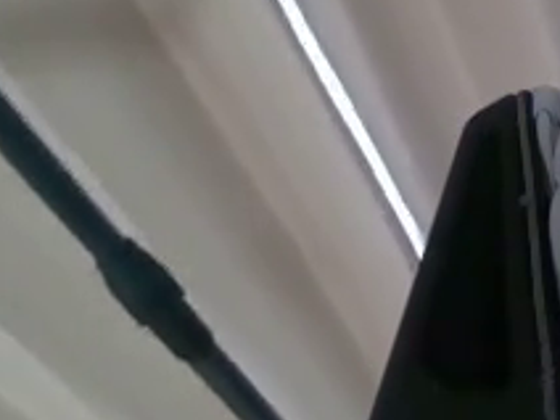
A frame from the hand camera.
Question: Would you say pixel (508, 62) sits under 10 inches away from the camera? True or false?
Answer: False.

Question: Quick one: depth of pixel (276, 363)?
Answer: 40 inches, roughly.

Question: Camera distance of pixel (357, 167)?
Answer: 33 inches or so.

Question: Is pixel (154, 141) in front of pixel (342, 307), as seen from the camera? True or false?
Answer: True.

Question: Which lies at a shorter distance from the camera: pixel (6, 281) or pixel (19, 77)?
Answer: Pixel (19, 77) sits closer.

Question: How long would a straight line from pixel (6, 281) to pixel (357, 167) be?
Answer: I'd say 13 inches.

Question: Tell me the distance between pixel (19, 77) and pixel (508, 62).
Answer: They're about 16 inches apart.

